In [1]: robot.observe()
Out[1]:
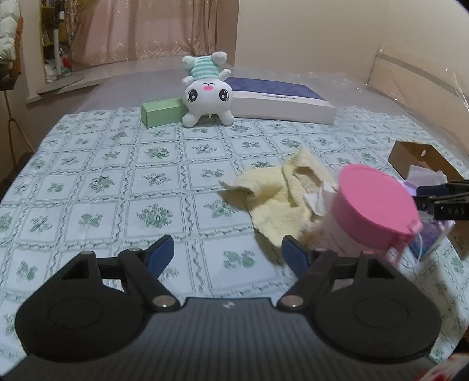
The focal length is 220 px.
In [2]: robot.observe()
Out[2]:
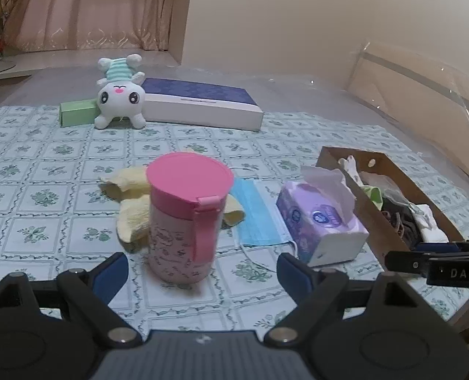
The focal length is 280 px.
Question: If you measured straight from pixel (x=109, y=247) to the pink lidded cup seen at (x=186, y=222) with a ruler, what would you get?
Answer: 14.7 centimetres

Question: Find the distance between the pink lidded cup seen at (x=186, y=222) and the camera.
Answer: 26.9 centimetres

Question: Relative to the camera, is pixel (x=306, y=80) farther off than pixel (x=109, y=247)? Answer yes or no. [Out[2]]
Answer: yes

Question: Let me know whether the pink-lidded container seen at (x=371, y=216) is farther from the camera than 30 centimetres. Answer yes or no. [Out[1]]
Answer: no

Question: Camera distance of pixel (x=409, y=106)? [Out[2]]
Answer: 137.2 centimetres

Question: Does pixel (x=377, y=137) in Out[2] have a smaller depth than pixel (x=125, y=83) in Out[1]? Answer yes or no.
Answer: no

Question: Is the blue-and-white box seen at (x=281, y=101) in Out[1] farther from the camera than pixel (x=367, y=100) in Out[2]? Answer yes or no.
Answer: no

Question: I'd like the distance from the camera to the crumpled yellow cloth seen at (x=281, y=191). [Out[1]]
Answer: 33.5 centimetres

